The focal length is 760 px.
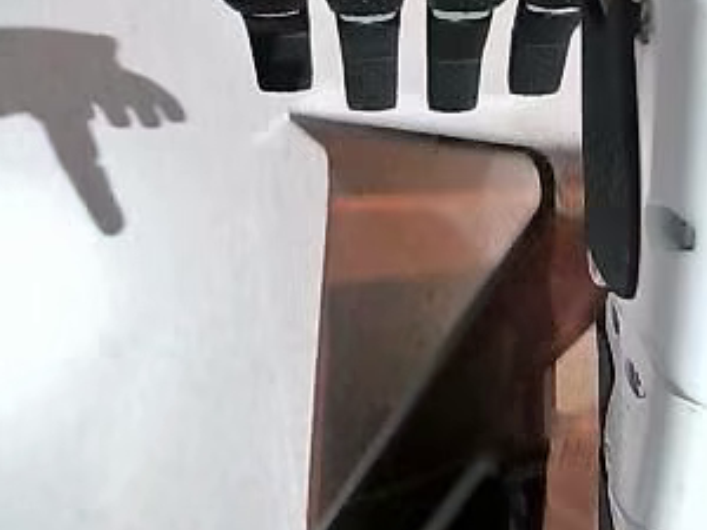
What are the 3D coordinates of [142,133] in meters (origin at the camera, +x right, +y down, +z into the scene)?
(-0.172, -0.109, 0.619)

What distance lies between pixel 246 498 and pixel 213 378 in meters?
0.113

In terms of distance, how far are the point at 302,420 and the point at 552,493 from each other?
32.7cm

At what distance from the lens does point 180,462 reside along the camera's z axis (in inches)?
26.40

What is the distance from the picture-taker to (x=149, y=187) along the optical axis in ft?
2.055

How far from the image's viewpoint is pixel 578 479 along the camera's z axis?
411mm

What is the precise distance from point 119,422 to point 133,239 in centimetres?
14.6

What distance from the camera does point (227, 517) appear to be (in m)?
0.697

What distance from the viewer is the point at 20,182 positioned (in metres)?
0.582

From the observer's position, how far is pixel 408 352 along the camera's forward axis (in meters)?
0.765

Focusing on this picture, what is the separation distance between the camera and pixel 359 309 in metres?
0.735

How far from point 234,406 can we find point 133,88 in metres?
0.284

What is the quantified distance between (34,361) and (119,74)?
0.229 metres

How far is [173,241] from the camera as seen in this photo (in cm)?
64.2

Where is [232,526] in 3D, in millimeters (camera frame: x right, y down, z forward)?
(-103, 221, 700)

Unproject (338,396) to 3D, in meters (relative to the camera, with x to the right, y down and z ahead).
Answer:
(-0.014, 0.120, 0.734)

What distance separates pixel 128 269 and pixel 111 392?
3.82 inches

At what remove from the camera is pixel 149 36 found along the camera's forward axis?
612 mm
